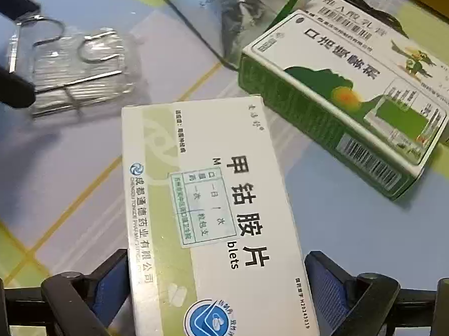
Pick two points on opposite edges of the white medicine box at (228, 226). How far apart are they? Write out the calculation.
True size: about 6.3 cm
Opposite edges: (128, 236), (293, 221)
Apparent size = sqrt((293 - 128)^2 + (236 - 221)^2) = 166 px
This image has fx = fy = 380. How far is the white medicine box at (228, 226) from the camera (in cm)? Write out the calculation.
Distance = focal length * true size / apparent size = 380 * 6.3 / 166 = 14.4 cm
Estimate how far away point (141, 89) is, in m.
0.229
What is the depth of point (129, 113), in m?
0.167
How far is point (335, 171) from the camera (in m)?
0.204
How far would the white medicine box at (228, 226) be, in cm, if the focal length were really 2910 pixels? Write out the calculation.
Distance = focal length * true size / apparent size = 2910 * 6.3 / 166 = 110.4 cm
